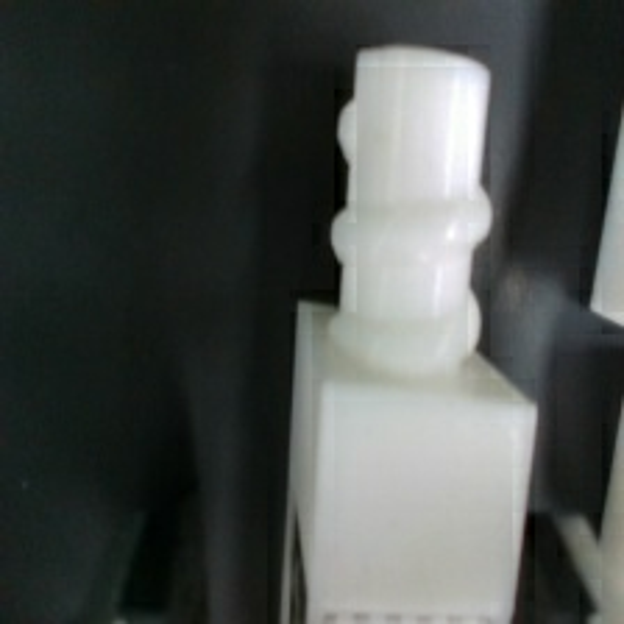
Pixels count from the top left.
The distance between the lens and the surface at <321, 268> is 8.5 cm.
Between the surface at <238, 572> and the surface at <6, 118>, the distance is 6.2 cm.
The estimated depth of the surface at <213, 583> from the camera is 8.9 cm.
Taking depth into account, the surface at <213, 583> and the surface at <188, 357> are 2.7 cm apart.
From the look of it, the surface at <296, 59> is 8.0 cm from the camera.
The actual distance between the surface at <335, 277> and the surface at <321, 268> is close to 0.3 cm.
